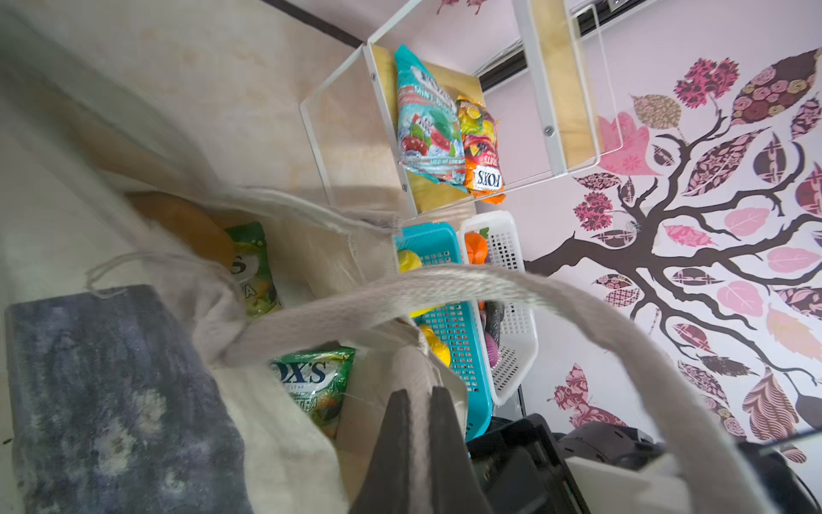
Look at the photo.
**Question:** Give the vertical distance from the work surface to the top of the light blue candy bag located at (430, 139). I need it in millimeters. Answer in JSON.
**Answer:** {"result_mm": 196}

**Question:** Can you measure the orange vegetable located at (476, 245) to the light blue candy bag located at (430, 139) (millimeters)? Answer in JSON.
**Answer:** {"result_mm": 343}

